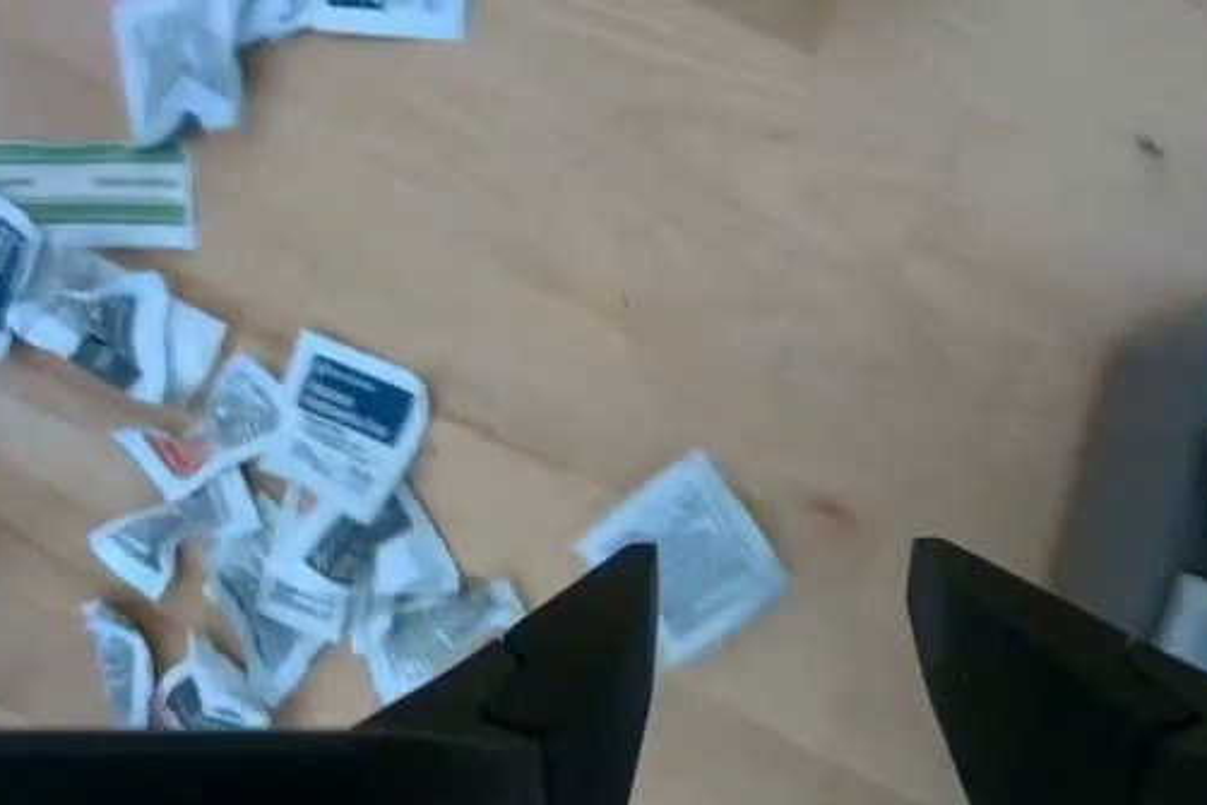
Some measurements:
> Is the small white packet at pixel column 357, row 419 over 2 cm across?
Yes
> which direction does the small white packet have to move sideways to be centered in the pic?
Right
